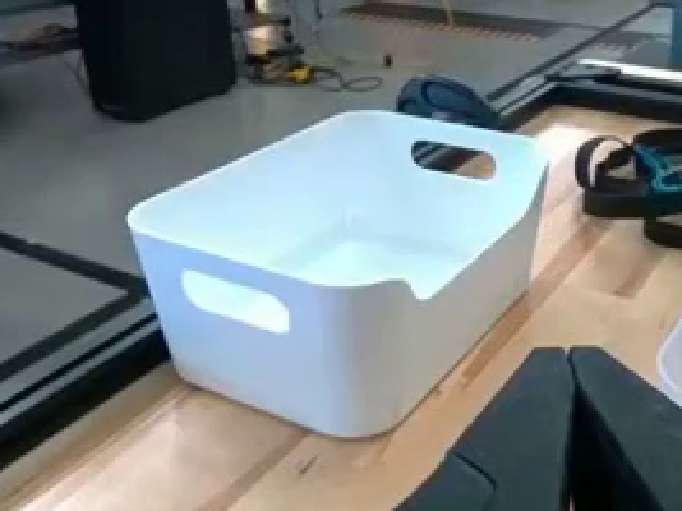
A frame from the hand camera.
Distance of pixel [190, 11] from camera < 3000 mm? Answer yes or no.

No.

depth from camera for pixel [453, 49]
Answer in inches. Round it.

Depth: 173 in.

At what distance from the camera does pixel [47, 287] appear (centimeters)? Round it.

Depth: 235 cm.

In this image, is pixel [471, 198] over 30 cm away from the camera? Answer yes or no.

Yes.

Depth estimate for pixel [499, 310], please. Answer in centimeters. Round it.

Approximately 44 cm.

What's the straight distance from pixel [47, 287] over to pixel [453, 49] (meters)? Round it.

approx 2.73 m

